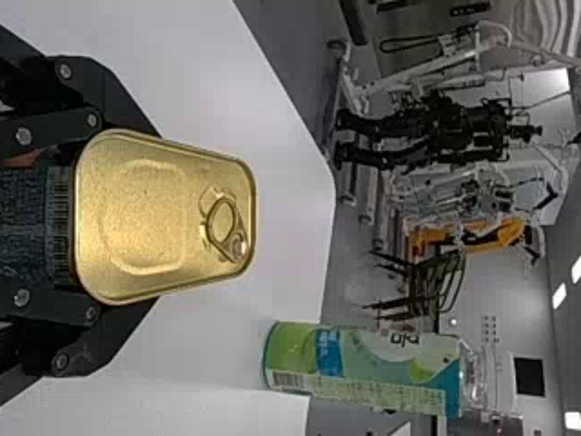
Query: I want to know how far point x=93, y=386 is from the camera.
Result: 0.197 m.
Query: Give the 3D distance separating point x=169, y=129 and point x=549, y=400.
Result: 6.880 m.
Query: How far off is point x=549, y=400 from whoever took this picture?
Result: 5.321 m.
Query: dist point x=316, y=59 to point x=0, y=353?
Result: 2.612 m.
